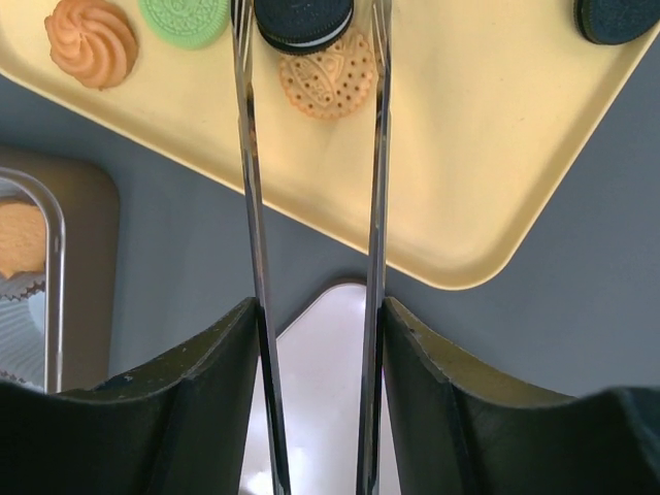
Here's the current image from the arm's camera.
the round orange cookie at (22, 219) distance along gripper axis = 7 cm
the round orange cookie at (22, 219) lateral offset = 16 cm to the left
